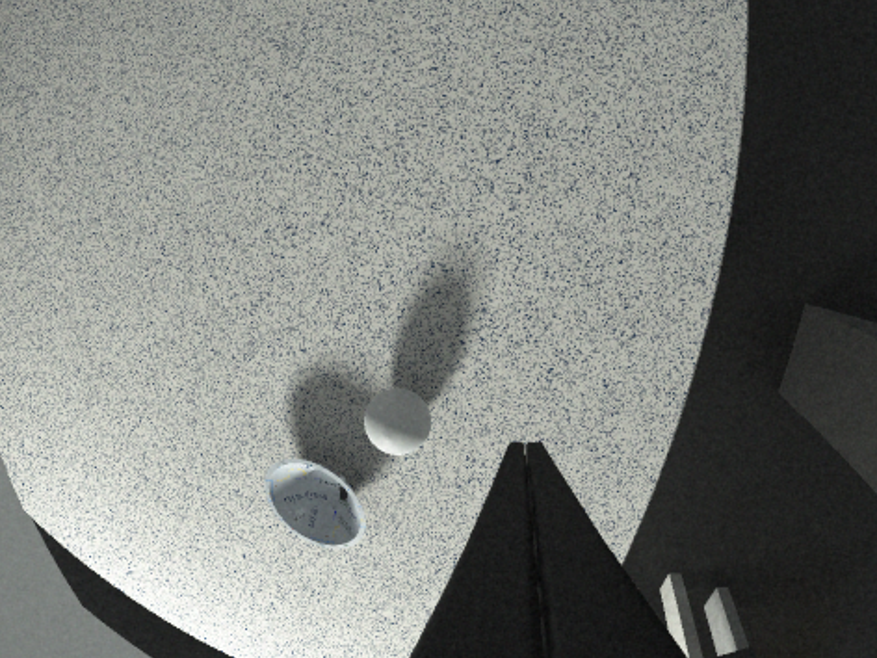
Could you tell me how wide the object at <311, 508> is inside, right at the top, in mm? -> 79
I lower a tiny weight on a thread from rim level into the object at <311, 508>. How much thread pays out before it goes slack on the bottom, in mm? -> 25
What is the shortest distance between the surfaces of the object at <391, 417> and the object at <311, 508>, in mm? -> 44
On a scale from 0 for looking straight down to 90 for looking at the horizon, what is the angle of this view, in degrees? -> 21
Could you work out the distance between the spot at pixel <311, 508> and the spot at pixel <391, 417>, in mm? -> 147
